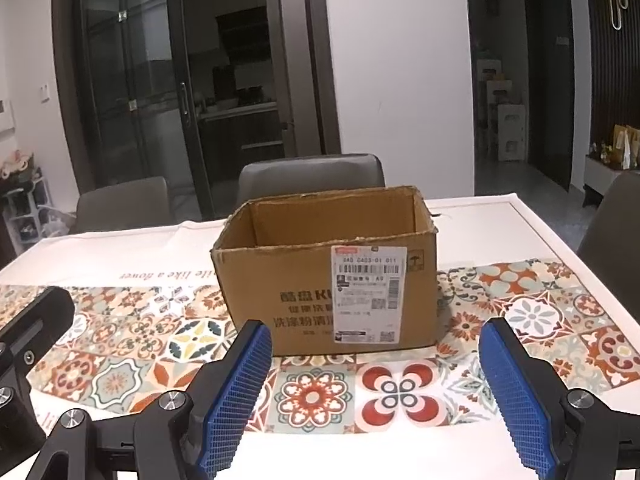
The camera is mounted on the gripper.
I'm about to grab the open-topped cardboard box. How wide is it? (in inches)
9.0 inches.

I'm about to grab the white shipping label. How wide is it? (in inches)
2.9 inches.

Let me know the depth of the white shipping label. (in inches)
15.0 inches.

